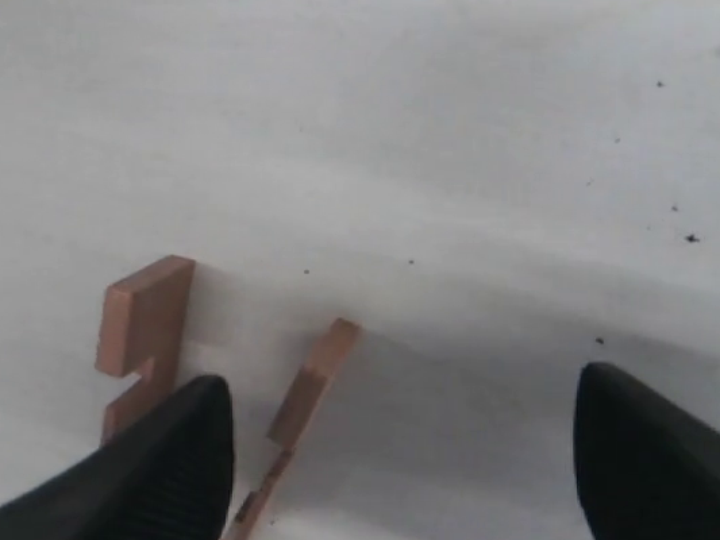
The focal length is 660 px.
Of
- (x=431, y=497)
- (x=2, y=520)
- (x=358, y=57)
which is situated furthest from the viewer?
(x=431, y=497)

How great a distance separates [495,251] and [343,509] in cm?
7.4

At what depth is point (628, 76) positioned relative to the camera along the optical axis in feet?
0.414

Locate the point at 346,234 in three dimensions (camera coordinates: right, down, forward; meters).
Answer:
(-0.003, -0.008, 0.145)

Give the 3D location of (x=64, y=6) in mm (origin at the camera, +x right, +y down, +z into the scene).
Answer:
(-62, -56, 143)

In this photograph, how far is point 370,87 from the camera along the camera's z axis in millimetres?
136

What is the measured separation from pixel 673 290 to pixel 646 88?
0.134 ft

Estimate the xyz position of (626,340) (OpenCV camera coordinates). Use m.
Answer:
(0.056, 0.015, 0.139)

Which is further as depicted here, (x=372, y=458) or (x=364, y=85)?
(x=372, y=458)

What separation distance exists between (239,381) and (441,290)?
53mm

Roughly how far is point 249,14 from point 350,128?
0.031 meters

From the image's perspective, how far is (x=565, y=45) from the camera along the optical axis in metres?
0.127

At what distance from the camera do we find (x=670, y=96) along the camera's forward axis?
0.126 meters

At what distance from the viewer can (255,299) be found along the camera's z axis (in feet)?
0.500

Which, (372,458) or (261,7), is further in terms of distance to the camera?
(372,458)

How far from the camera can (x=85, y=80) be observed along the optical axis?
0.147m

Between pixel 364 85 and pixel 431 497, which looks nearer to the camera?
pixel 364 85

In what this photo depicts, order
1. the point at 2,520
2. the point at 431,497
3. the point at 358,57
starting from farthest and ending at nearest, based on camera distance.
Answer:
the point at 431,497
the point at 358,57
the point at 2,520

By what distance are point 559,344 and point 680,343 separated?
0.024 m

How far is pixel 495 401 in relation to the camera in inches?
5.83

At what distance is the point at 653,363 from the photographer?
0.139m

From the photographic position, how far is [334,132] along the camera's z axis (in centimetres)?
13.9

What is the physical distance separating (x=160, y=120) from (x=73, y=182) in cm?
2.6
